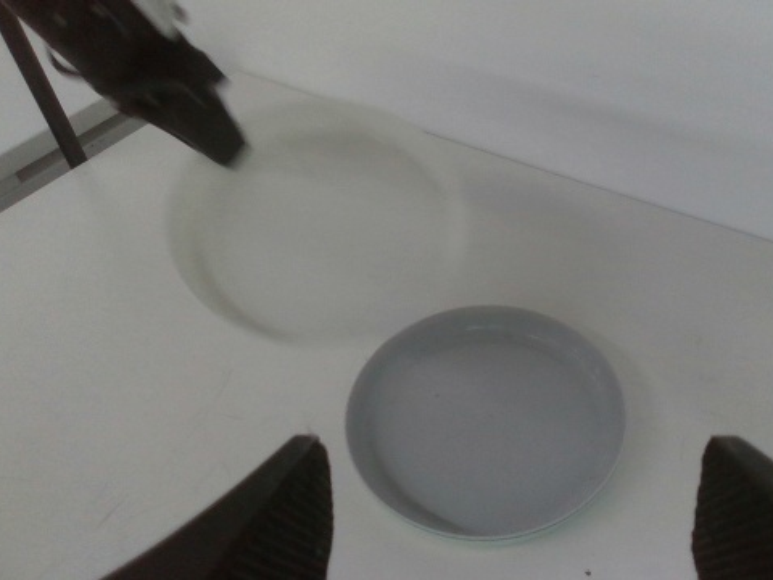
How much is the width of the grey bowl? 18.9 cm
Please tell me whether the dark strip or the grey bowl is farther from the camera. the dark strip
